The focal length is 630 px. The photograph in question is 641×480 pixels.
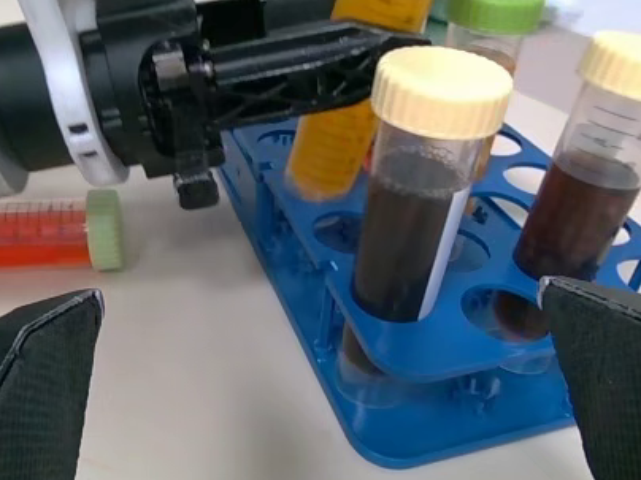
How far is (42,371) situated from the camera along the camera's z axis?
7.3 centimetres

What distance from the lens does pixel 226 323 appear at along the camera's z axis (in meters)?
0.23

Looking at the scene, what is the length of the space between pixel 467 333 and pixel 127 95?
0.12m

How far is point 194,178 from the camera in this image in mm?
179

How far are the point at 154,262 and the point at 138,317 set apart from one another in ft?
0.12

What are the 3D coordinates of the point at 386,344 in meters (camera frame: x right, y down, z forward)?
(0.018, 0.029, 0.175)

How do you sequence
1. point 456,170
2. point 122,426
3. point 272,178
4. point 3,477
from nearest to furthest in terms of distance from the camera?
point 3,477 → point 456,170 → point 122,426 → point 272,178

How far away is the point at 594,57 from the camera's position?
179 millimetres

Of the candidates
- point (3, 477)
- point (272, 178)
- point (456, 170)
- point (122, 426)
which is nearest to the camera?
point (3, 477)

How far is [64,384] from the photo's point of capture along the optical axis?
0.261ft

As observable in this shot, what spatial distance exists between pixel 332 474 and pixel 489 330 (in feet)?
0.21

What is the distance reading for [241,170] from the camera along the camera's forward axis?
290mm

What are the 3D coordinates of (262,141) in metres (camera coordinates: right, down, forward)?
(-0.026, -0.043, 0.275)

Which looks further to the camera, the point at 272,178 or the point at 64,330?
the point at 272,178

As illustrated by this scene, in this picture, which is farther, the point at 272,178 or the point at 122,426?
the point at 272,178

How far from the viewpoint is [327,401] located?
211 mm

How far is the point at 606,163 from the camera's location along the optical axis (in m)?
0.19

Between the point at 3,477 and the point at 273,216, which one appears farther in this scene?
the point at 273,216

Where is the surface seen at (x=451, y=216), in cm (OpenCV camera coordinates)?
(3.3, -0.6, 16.4)

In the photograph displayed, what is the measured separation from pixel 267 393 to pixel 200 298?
0.06 m

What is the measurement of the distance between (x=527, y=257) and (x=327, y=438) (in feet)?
0.29

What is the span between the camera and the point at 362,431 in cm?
19.4

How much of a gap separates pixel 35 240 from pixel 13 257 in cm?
1.3
